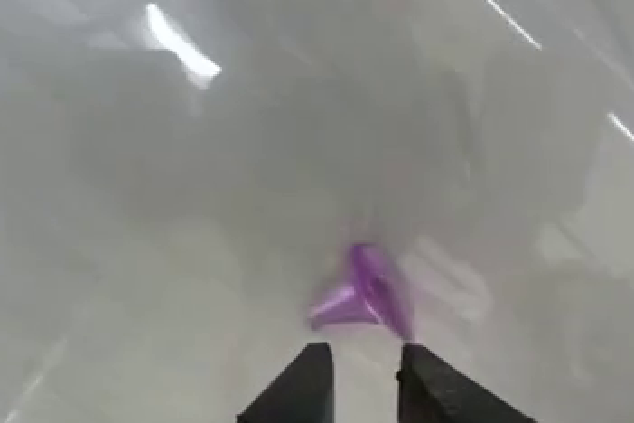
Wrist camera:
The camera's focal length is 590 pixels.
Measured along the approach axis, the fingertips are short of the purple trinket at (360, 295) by 2 centimetres.
